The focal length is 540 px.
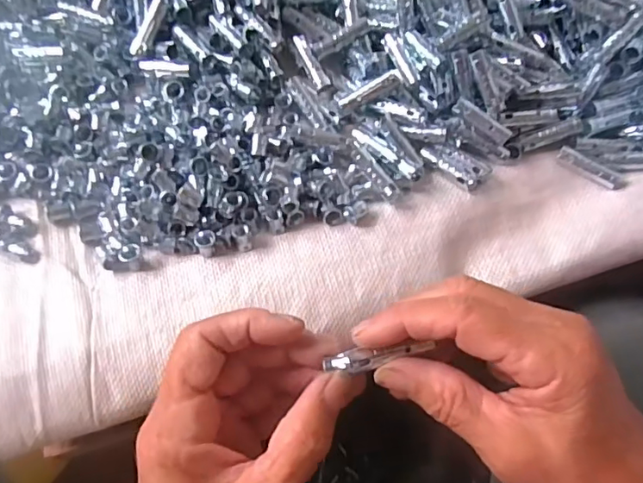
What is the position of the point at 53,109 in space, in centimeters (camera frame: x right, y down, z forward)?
(-16.1, -8.0, 32.7)

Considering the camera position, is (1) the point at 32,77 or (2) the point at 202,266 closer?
(2) the point at 202,266

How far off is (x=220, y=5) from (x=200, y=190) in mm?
132

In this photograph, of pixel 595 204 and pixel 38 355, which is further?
pixel 595 204

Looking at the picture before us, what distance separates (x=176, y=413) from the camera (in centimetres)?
21.4

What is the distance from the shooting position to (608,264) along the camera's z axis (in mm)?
320

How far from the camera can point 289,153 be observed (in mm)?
335

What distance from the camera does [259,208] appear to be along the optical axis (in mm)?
319

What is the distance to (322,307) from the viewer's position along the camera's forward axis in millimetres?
301

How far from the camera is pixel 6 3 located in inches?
13.88

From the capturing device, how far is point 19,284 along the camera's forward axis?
0.980ft

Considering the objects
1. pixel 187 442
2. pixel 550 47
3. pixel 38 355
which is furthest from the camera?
pixel 550 47

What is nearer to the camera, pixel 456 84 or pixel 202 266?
pixel 202 266

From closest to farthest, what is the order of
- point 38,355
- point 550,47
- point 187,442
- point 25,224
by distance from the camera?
point 187,442 < point 38,355 < point 25,224 < point 550,47

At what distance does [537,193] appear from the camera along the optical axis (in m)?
0.344

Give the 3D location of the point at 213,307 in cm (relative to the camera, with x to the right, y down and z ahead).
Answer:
(-5.8, 3.6, 29.4)

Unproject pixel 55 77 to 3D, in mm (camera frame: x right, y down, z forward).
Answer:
(-166, -103, 340)

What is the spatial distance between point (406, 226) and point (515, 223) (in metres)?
0.072

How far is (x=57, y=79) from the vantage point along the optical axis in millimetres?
340

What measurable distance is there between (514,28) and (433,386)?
0.814 ft

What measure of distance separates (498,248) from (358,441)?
242 mm

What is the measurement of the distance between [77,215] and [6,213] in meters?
0.039

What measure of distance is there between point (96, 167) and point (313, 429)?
20.6 cm
